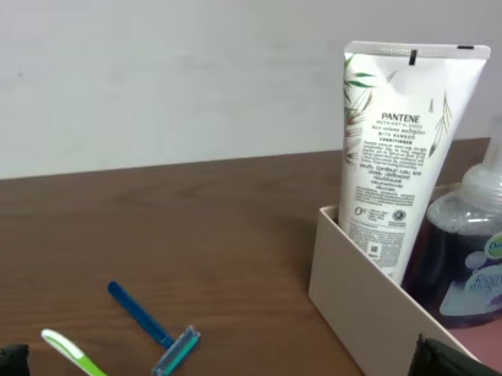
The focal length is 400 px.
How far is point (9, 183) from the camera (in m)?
0.574
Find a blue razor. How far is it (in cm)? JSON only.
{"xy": [180, 348], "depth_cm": 30.3}
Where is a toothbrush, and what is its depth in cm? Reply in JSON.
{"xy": [58, 342], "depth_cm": 30.7}
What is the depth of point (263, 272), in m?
0.391
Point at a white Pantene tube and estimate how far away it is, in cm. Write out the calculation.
Location: (409, 83)
Endpoints: (347, 233), (420, 44)
Size in the image = √((420 - 347)² + (233 - 44)²) = 203 px
Actual size ≈ 12.7 cm
Distance from the camera = focal length × actual size / size in the image = 400 × 12.7 / 203 = 25.0 cm
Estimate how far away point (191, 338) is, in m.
0.309
